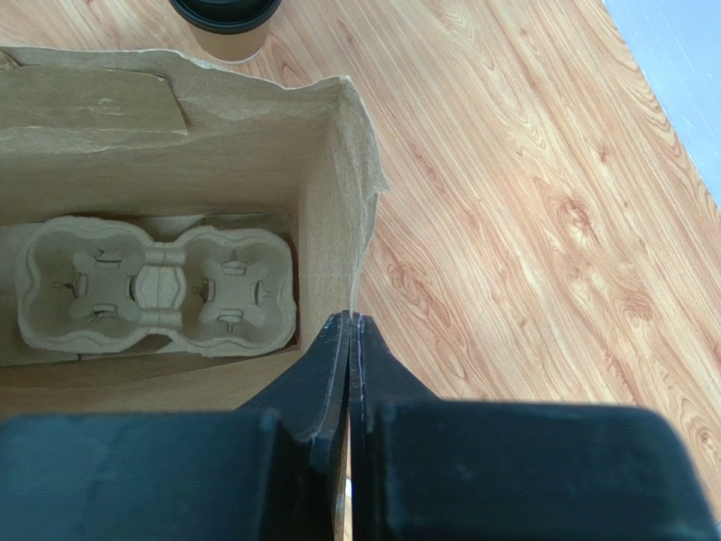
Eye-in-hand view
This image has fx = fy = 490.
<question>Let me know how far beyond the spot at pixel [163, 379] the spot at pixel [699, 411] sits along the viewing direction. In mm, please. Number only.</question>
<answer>160</answer>
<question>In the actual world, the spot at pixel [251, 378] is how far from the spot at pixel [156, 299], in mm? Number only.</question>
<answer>94</answer>
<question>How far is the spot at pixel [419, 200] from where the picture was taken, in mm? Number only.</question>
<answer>468</answer>
